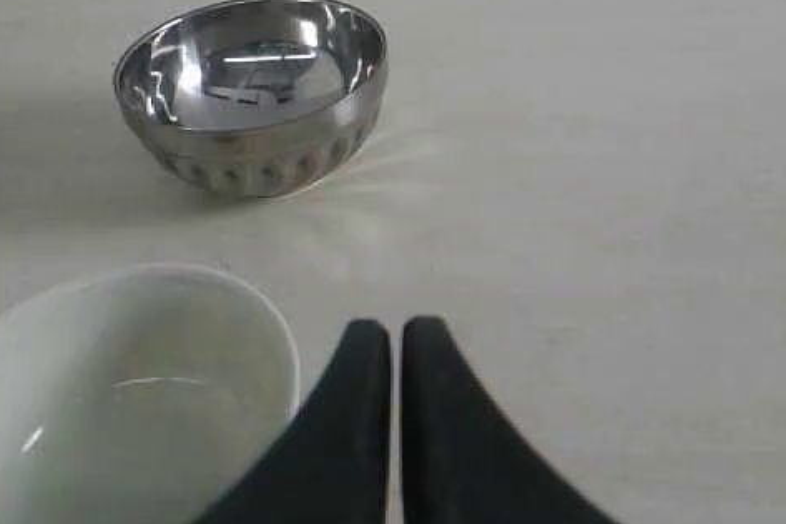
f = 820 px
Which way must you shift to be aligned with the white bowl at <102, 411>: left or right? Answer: left
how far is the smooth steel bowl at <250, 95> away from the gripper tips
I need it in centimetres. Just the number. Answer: 33.6
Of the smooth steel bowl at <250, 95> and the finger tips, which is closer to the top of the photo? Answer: the smooth steel bowl at <250, 95>
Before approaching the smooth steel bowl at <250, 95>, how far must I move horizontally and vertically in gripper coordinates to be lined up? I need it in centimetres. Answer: left by 7.7, down by 5.0
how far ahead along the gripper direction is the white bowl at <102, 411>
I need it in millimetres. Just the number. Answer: 160
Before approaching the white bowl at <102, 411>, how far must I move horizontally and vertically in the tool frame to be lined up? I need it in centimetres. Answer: left by 11.1, down by 12.8
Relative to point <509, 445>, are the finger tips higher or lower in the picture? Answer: higher
